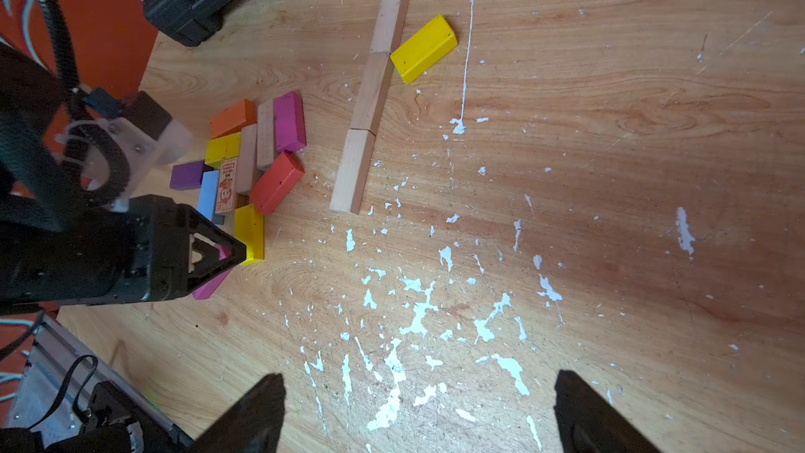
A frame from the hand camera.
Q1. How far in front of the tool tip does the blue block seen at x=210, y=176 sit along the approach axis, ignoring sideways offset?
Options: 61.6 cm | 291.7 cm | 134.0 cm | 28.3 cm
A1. 28.3 cm

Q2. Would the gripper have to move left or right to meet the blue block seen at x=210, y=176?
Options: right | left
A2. left

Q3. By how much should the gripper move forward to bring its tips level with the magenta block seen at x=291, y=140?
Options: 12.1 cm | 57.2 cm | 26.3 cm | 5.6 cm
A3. 26.3 cm

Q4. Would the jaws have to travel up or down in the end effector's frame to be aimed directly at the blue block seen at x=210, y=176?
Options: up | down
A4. down

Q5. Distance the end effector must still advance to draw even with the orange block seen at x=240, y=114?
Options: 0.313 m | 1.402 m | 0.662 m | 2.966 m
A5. 0.313 m

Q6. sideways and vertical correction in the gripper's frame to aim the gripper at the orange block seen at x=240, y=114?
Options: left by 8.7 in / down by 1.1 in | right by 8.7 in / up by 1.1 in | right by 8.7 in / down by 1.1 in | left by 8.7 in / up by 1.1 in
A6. left by 8.7 in / up by 1.1 in

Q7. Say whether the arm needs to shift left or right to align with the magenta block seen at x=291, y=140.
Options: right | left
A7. left

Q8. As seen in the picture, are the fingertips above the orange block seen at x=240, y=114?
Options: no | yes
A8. no

